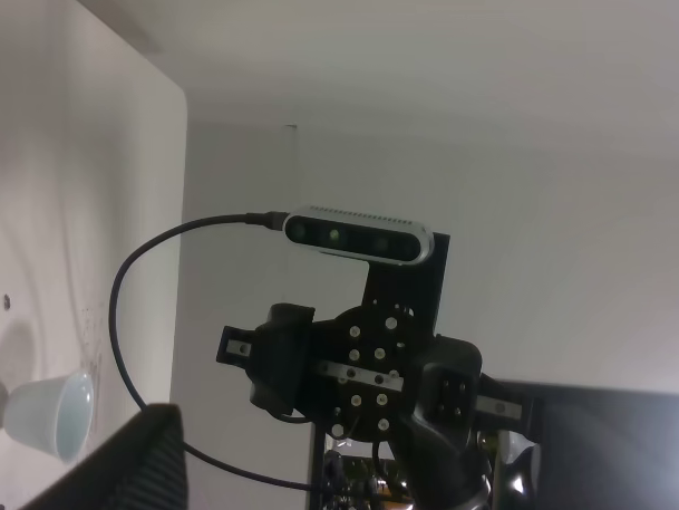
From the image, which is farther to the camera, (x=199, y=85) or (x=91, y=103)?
(x=199, y=85)

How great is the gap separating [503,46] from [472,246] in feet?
2.203

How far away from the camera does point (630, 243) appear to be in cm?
130.1

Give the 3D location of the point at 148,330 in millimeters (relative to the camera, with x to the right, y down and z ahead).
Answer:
(-202, 80, 721)

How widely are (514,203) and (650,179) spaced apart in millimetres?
255

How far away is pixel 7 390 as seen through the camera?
41.6cm

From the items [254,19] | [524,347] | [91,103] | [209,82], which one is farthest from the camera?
[524,347]

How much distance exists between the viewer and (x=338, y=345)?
0.332 metres

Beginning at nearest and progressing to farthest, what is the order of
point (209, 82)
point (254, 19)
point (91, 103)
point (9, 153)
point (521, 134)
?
point (9, 153) < point (91, 103) < point (254, 19) < point (209, 82) < point (521, 134)

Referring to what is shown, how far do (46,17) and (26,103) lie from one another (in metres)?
0.062

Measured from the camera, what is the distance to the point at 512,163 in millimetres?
1299

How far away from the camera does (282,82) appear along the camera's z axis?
3.023 ft

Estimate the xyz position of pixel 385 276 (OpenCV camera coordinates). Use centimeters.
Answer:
(2.2, 1.0, 32.1)

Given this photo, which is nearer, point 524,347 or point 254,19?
point 254,19

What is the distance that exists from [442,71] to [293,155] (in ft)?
1.852

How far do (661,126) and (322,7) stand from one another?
610 millimetres

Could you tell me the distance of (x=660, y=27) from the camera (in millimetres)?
596

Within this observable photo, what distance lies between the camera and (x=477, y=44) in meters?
0.684

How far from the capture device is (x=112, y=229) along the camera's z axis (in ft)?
1.913

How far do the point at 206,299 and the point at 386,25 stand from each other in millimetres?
758

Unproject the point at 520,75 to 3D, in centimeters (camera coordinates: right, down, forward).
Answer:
(20.9, -20.7, 78.5)

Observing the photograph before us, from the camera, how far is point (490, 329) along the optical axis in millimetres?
1334

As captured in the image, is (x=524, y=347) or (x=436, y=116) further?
(x=524, y=347)
